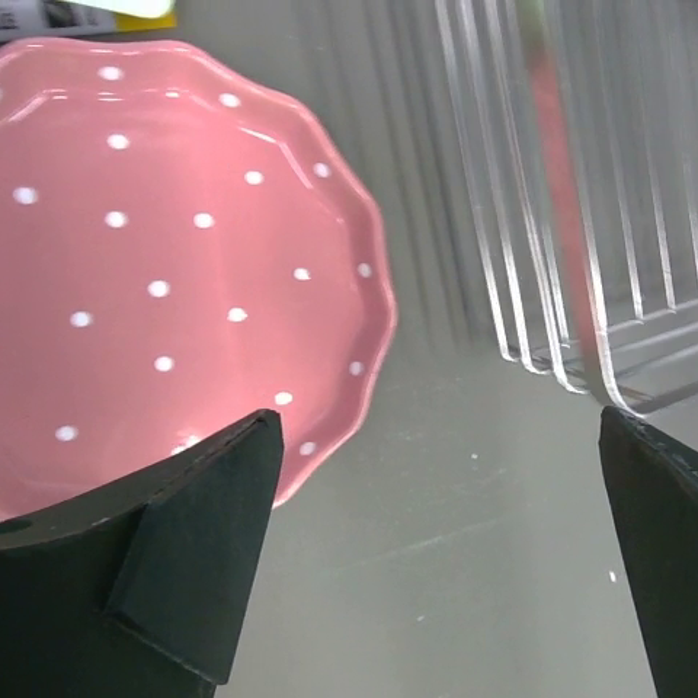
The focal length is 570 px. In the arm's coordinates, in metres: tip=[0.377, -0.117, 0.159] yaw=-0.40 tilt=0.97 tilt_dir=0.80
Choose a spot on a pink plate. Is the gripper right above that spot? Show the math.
Pink plate: at (121, 262)
Where the gripper would land: (312, 392)
Error right in the picture ~ -0.079 m
Error up in the picture ~ 0.057 m
Picture right, in the arm's axes = (cos(yaw), sin(yaw)) = (cos(-0.40), sin(-0.40)) = (0.921, -0.389)
Picture up, in the arm's axes = (-sin(yaw), cos(yaw)) = (0.389, 0.921)
Move = error right * picture right + error up * picture up = -0.079 * (0.921, -0.389) + 0.057 * (0.389, 0.921) = (-0.051, 0.083) m
Goal = tip + move = (0.377, -0.117) + (-0.051, 0.083) = (0.326, -0.034) m
Length of the move = sqrt((-0.051)**2 + 0.083**2) = 0.097 m
Lined up (within 0.02 m)? 0.097 >= 0.02, so no
